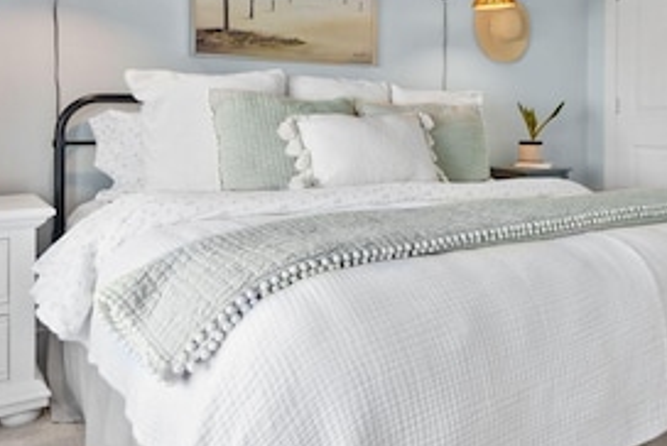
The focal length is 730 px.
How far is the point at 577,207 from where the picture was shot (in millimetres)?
2041

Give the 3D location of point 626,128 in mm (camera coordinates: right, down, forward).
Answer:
(1829, -577, 4317)

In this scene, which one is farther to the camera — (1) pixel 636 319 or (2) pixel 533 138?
(2) pixel 533 138

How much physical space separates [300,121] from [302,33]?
1.00m

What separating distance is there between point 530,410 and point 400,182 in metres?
1.28

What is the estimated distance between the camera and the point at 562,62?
4450mm

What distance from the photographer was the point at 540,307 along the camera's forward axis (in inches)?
61.0

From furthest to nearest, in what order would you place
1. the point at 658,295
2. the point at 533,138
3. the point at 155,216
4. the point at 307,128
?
1. the point at 533,138
2. the point at 307,128
3. the point at 155,216
4. the point at 658,295

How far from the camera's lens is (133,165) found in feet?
9.72

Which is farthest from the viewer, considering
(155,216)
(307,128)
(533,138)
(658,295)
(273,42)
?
(533,138)

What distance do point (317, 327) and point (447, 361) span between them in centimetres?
26

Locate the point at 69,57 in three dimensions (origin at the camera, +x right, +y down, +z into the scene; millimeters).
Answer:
(-1008, -670, 3116)

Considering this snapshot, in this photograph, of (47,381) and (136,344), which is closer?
(136,344)

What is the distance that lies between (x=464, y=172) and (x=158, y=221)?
133 cm

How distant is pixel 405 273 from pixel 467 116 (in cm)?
180

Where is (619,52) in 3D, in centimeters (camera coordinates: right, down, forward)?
(180, -107, 432)

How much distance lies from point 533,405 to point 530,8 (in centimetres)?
333

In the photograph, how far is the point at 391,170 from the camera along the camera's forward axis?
8.76ft

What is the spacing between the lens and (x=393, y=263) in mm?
1553

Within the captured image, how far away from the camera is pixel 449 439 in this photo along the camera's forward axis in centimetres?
139

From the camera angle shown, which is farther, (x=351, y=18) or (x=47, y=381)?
(x=351, y=18)

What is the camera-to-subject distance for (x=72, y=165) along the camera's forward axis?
3147mm

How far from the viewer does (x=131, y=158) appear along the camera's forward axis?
9.72 ft
